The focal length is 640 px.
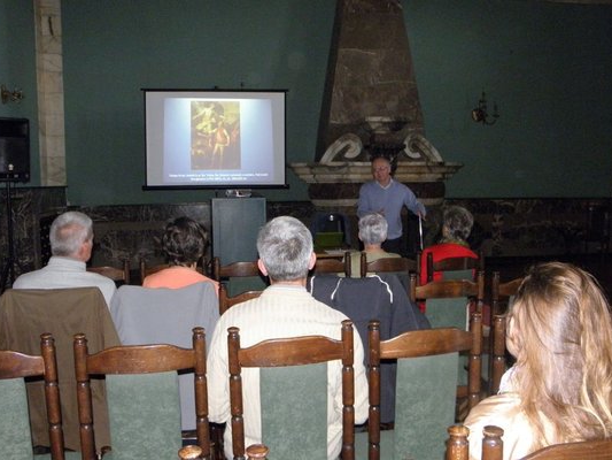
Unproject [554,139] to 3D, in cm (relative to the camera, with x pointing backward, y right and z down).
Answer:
(-960, 372, -135)

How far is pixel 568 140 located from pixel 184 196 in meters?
5.78

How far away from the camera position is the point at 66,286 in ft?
8.66

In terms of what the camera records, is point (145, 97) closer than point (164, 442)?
No

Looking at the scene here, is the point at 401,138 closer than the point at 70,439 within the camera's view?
No

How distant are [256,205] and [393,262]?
11.9 feet

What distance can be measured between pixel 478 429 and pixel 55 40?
7818 millimetres

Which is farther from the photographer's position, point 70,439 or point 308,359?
point 70,439

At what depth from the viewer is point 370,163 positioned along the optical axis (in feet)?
24.5

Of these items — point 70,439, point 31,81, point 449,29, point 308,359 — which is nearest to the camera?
point 308,359

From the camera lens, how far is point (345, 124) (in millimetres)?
7910

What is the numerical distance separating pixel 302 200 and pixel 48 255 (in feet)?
11.2

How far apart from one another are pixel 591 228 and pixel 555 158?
3.84ft

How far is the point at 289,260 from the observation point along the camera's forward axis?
85.2 inches

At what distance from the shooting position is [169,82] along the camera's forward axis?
832cm

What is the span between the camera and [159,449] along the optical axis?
6.23 ft

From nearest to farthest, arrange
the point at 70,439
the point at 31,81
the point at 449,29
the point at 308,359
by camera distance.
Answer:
the point at 308,359
the point at 70,439
the point at 31,81
the point at 449,29

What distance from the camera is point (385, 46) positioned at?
792 centimetres

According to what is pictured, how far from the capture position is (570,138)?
9.66m

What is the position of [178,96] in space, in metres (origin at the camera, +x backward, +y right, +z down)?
(-7.66, -1.53, -1.61)

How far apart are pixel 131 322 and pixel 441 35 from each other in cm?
775

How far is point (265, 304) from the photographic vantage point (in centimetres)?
208

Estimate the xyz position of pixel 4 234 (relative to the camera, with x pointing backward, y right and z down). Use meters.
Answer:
(-6.36, -3.02, 0.04)
